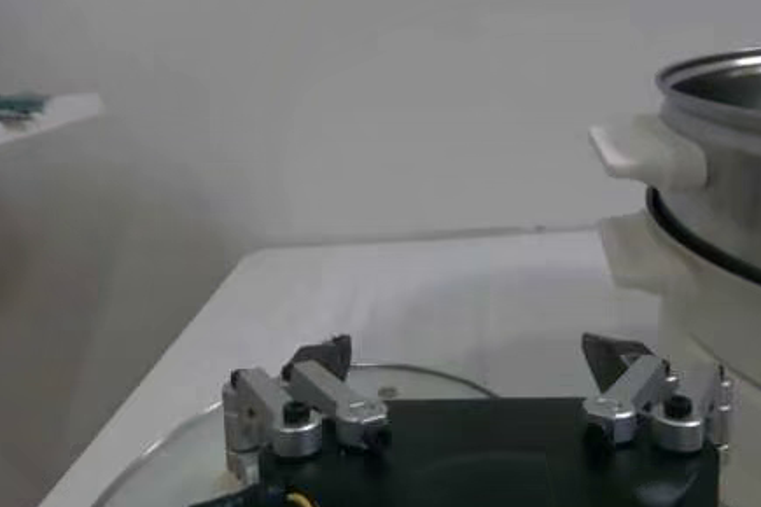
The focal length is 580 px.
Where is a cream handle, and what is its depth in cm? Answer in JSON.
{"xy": [646, 154], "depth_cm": 27.3}
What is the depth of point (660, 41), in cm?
60.3
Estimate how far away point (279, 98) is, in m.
0.643
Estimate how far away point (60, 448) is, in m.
0.851
